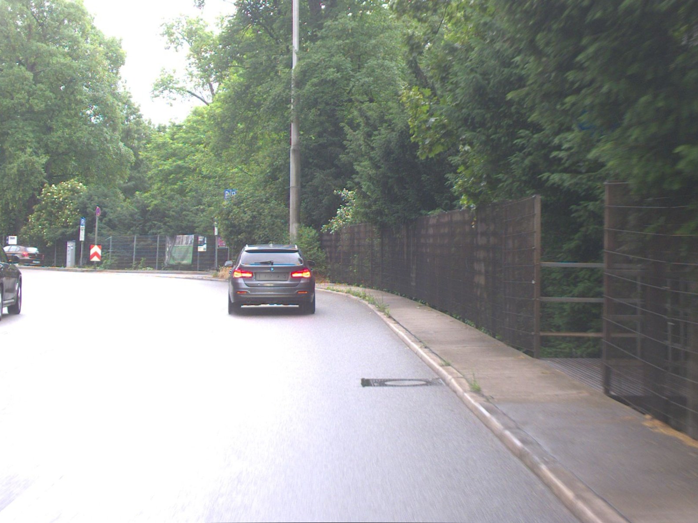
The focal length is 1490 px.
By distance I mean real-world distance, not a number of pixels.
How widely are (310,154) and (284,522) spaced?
45520 millimetres

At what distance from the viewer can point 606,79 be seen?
1006 centimetres

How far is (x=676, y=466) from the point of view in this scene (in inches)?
368

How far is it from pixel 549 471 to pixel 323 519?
198 centimetres

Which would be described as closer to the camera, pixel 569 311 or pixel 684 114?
pixel 684 114

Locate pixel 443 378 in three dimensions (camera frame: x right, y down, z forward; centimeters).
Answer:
(104, 128, 1639)

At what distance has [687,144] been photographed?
10624 millimetres

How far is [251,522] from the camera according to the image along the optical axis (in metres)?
8.08

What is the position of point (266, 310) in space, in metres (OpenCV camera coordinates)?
(-1.63, 0.96, 29.65)

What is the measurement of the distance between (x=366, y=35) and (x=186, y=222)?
25328 millimetres

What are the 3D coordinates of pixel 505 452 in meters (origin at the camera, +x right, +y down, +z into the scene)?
(1.11, 1.35, 10.62)

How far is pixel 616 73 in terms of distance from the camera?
1002cm

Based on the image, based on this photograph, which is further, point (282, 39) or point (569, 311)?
point (282, 39)

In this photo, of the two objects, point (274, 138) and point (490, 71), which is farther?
point (274, 138)

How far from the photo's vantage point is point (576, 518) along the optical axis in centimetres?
824

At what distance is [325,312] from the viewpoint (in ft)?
98.7

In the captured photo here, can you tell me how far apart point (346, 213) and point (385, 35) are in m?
7.27

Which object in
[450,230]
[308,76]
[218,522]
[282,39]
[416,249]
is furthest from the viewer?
[282,39]

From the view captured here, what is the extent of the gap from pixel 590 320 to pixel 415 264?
18.1 meters

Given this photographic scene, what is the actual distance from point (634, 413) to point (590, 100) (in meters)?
2.53

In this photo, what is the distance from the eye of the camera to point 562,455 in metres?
10.0

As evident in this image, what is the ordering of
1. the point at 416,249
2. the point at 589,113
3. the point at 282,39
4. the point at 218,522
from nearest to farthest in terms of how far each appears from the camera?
1. the point at 218,522
2. the point at 589,113
3. the point at 416,249
4. the point at 282,39

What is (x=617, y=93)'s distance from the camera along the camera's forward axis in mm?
9929
